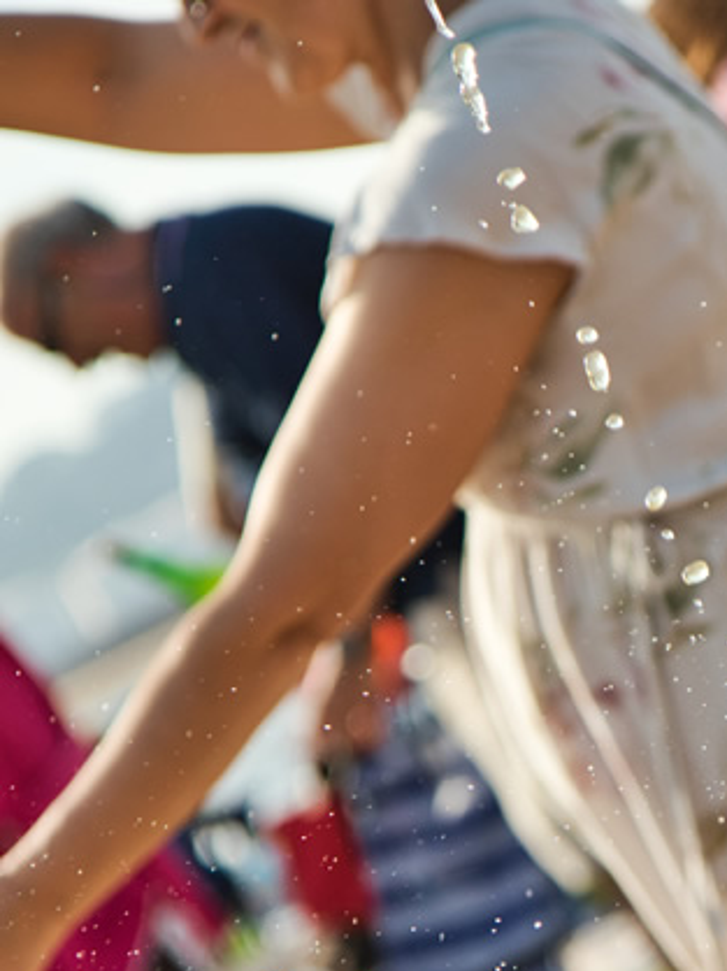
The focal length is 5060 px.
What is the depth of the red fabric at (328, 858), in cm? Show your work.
Endpoints: (303, 810), (345, 934)
True span ~ 14.0 cm
Span in the image = sqrt((345 - 303)**2 + (934 - 810)**2) = 131 px
Depth = focal length * true span / span in the image = 5060 * 14.0 / 131 = 540.8 cm
